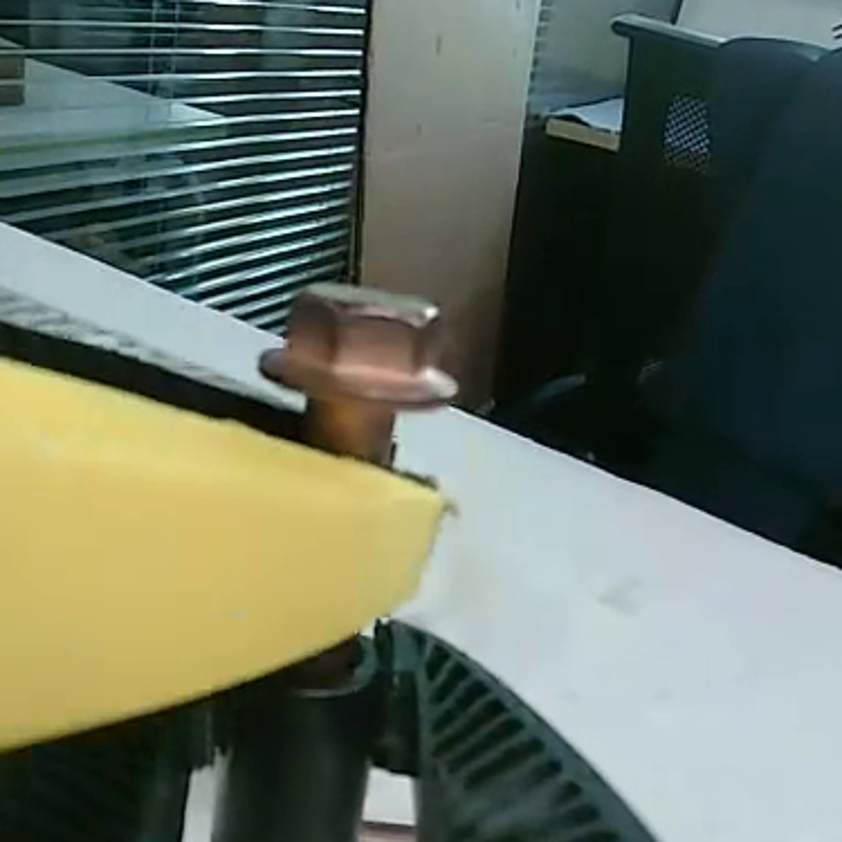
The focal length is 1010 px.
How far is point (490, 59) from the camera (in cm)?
131.8
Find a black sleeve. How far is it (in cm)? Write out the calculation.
Position in the image: (288, 825)
Edge pixels: (218, 795), (361, 808)
Size in the image = √((361 − 218)² + (808 − 795)²) = 144 px
True size ≈ 1.7 cm
Depth = focal length × true size / size in the image = 1010 × 1.7 / 144 = 11.9 cm
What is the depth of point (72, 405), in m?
0.071
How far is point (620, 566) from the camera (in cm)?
42.4
